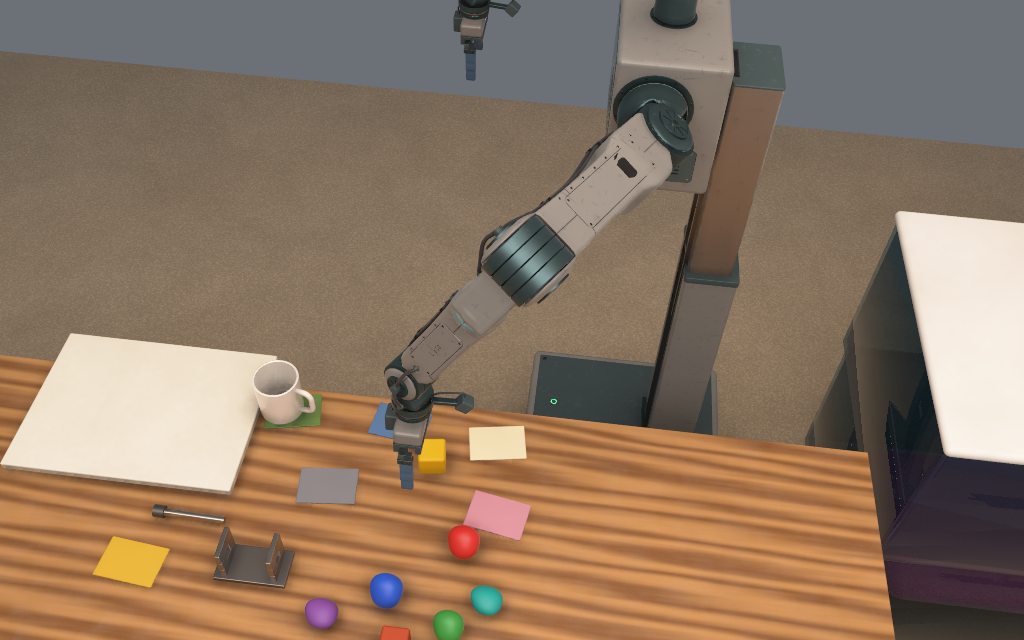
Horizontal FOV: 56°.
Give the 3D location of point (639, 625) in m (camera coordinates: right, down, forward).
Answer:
(0.223, 0.534, 1.691)

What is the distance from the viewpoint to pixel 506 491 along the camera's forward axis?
6.094ft

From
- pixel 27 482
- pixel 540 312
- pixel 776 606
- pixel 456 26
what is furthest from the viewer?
pixel 540 312

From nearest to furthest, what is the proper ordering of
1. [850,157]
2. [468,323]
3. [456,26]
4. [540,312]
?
[468,323] → [456,26] → [540,312] → [850,157]

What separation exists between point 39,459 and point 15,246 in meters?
1.704

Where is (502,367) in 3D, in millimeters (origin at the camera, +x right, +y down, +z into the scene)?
(-30, 148, 3002)

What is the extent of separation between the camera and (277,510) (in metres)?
1.816

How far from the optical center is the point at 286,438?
192.1 centimetres

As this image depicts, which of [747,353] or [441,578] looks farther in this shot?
[747,353]

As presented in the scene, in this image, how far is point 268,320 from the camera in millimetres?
3098

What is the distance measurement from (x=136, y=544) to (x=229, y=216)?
6.052 ft

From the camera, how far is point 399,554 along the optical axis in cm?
176.5

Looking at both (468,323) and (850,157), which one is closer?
(468,323)

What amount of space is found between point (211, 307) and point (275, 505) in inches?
57.43

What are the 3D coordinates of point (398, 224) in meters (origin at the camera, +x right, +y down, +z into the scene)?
(-0.400, -0.336, 3.403)

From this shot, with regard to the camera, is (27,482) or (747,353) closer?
(27,482)

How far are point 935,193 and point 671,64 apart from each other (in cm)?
242.8

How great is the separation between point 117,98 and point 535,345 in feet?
6.687

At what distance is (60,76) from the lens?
3902 mm

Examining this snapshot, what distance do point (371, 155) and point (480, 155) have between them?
16.16 inches

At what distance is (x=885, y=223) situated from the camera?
348.2cm

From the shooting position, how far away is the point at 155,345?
204.1 centimetres

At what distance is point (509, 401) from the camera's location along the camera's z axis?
291.8cm
